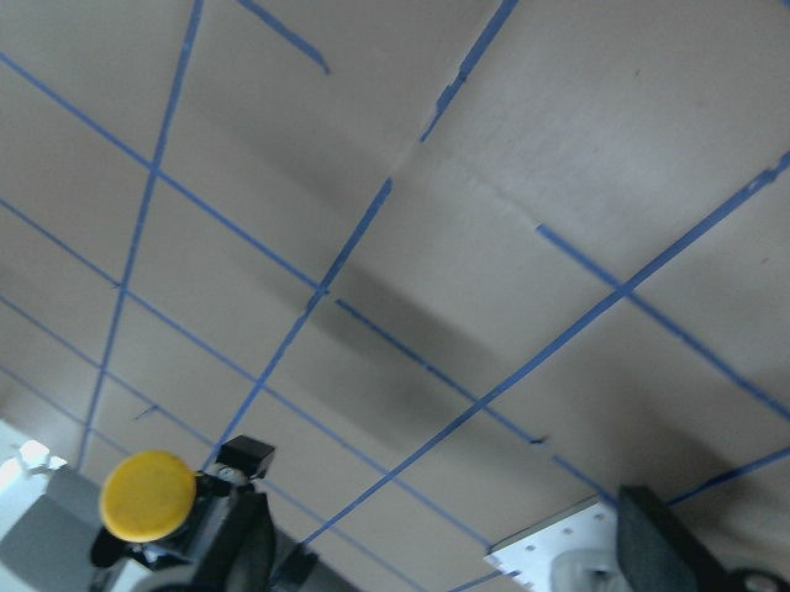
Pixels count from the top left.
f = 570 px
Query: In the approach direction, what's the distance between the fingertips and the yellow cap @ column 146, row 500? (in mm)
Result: 184mm
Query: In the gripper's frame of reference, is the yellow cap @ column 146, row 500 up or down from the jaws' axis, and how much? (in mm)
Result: down: 84mm
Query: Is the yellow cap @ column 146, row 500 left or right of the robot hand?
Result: left
